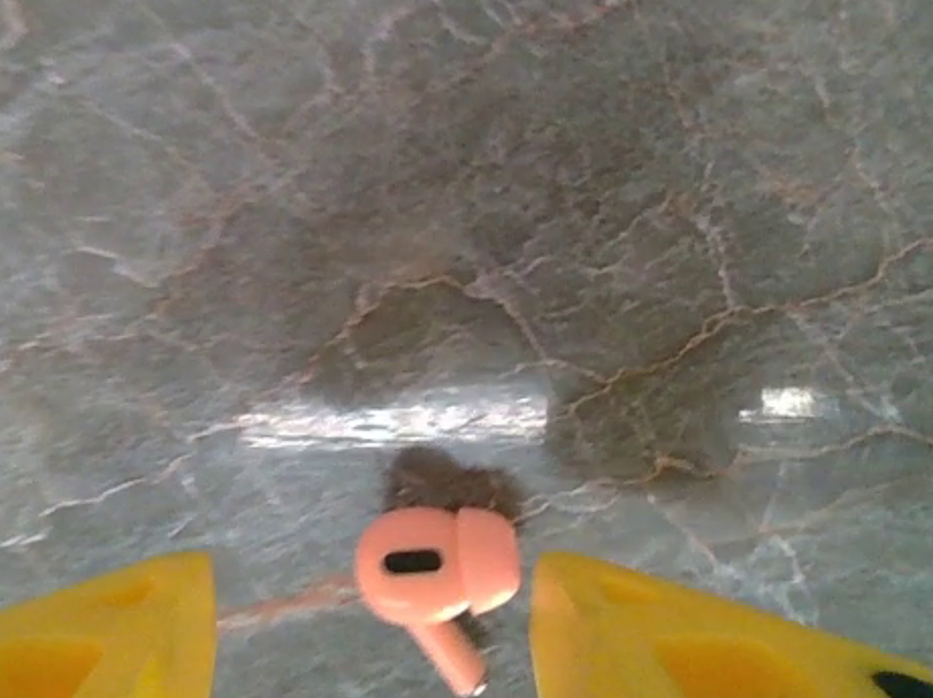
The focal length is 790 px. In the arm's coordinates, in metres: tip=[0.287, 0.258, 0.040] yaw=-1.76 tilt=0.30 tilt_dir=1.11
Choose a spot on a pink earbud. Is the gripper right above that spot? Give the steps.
Pink earbud: at (432, 565)
Spot straight below the gripper: (402, 519)
Error right in the image ≈ 0.004 m
Error up in the image ≈ -0.004 m
Image right, in the arm's axes = (cos(yaw), sin(yaw)) = (cos(-1.76), sin(-1.76)) = (-0.188, -0.982)
Image up, in the arm's axes = (-sin(yaw), cos(yaw)) = (0.982, -0.188)
Move = error right · image right + error up · image up = 0.004 · (-0.188, -0.982) + (-0.004) · (0.982, -0.188) = (-0.005, -0.003) m
Target = tip + move = (0.287, 0.258) + (-0.005, -0.003) = (0.282, 0.255) m
Distance to move = √((-0.005)² + (-0.003)²) = 0.006 m
Lined up (within 0.02 m)? 0.006 < 0.02, so yes
